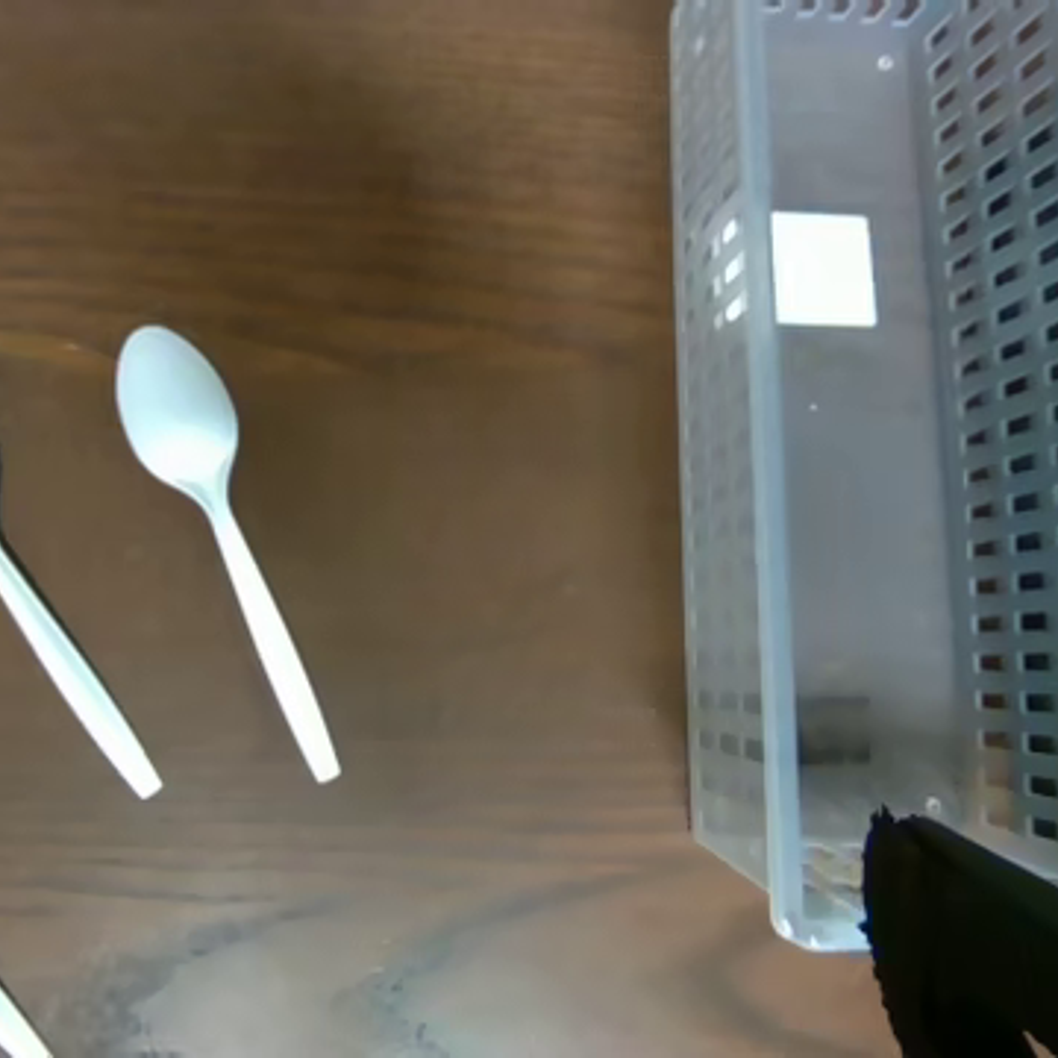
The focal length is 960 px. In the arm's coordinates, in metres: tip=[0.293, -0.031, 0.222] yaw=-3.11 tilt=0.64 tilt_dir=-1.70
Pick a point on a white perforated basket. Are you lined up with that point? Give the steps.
White perforated basket: pixel (947, 592)
Spot straight below the gripper: (326, 745)
Gap right in the image ≈ 0.227 m
Gap up in the image ≈ 0.055 m
Image right, in the arm's axes = (cos(yaw), sin(yaw)) = (cos(-3.11), sin(-3.11)) = (-1.000, -0.032)
Image up, in the arm's axes = (-sin(yaw), cos(yaw)) = (0.032, -1.000)
Move = gap right × image right + gap up × image up = 0.227 × (-1.000, -0.032) + 0.055 × (0.032, -1.000) = (-0.225, -0.062) m
New position = tip + move = (0.293, -0.031) + (-0.225, -0.062) = (0.068, -0.093) m
Distance to move = √((-0.225)² + (-0.062)²) = 0.233 m
Lined up (within 0.02 m)? 0.233 ≥ 0.02, so no
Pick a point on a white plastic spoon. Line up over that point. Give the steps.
White plastic spoon: pixel (171, 392)
Spot straight below the gripper: (326, 745)
Gap right in the image ≈ -0.055 m
Gap up in the image ≈ 0.119 m
Image right, in the arm's axes = (cos(yaw), sin(yaw)) = (cos(-3.11), sin(-3.11)) = (-1.000, -0.032)
Image up, in the arm's axes = (-sin(yaw), cos(yaw)) = (0.032, -1.000)
Move = gap right × image right + gap up × image up = -0.055 × (-1.000, -0.032) + 0.119 × (0.032, -1.000) = (0.059, -0.117) m
New position = tip + move = (0.293, -0.031) + (0.059, -0.117) = (0.352, -0.148) m
Distance to move = √(0.059² + (-0.117)²) = 0.131 m
Already lined up (within 0.02 m)? 0.131 ≥ 0.02, so no
